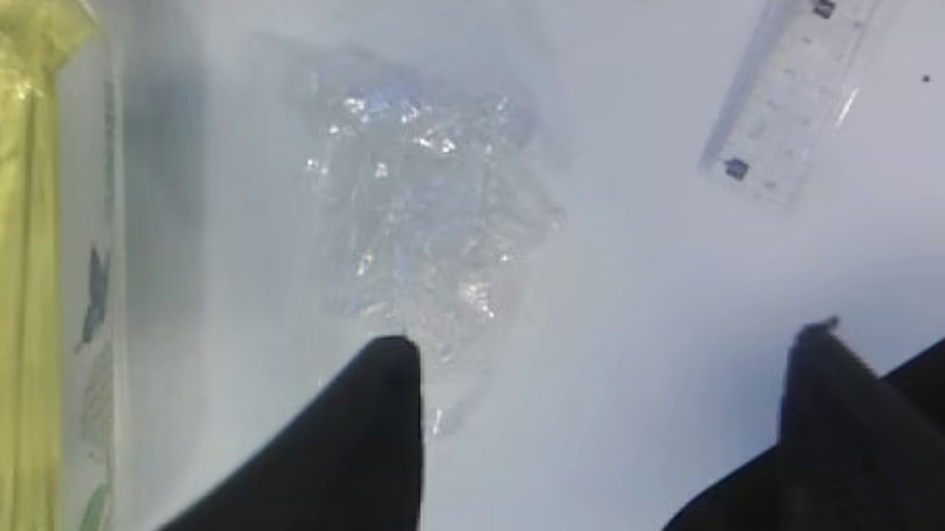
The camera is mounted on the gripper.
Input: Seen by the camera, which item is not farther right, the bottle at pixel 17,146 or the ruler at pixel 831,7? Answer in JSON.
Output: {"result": "the bottle"}
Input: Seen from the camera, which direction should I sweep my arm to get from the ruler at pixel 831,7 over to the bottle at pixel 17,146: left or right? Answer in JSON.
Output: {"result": "left"}
